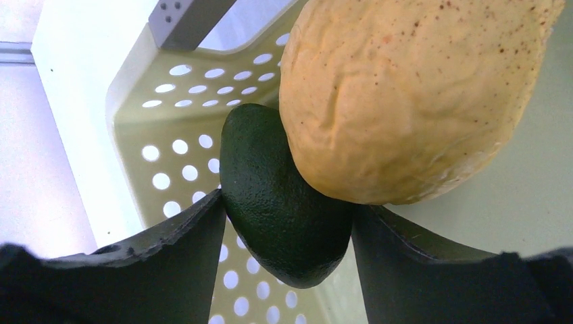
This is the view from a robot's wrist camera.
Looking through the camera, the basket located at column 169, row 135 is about 14.9 cm away.
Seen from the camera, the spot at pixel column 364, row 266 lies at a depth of 11.8 cm.
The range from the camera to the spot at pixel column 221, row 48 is 19.5 cm.
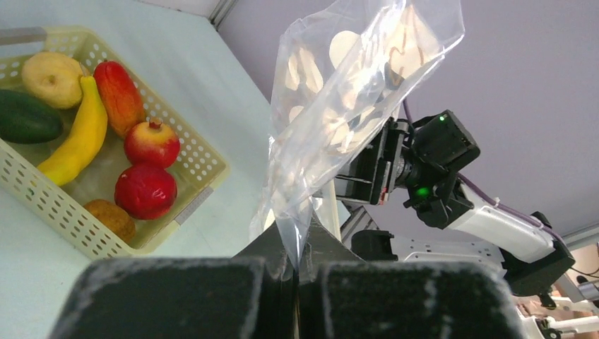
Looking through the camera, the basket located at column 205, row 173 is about 49.0 cm away.
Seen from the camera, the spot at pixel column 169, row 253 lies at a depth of 41.8 cm.
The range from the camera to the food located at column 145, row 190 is 37.1 cm.
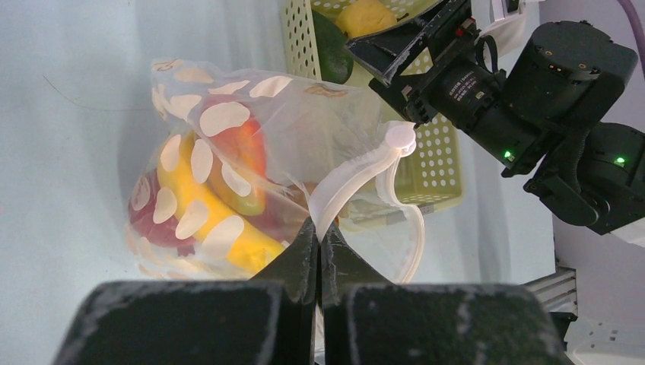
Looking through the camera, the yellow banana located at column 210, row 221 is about 19.9 cm away.
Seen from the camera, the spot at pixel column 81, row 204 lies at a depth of 30.3 cm.
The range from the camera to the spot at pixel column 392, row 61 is 30.6 cm.
